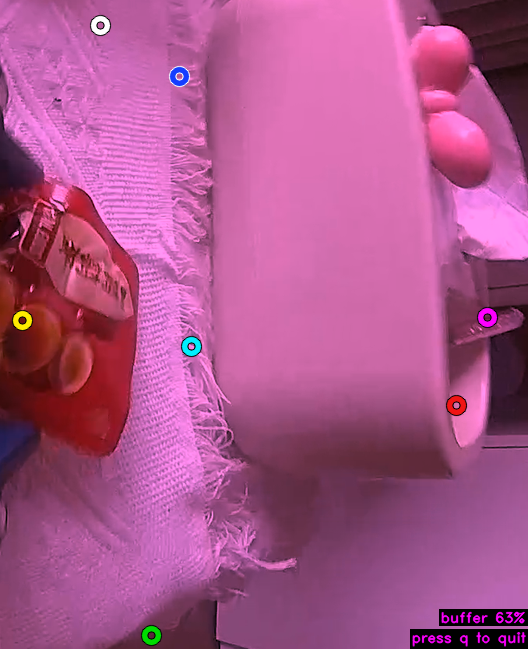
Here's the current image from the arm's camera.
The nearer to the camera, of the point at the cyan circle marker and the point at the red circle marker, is the point at the cyan circle marker.
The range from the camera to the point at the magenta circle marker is 0.27 meters.
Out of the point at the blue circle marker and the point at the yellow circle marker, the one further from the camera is the point at the blue circle marker.
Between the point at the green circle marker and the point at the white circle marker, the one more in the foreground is the point at the white circle marker.
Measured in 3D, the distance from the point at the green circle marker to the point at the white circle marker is 1.00 meters.
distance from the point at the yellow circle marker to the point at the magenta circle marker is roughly 0.22 meters
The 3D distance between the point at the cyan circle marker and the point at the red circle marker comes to 0.12 meters.
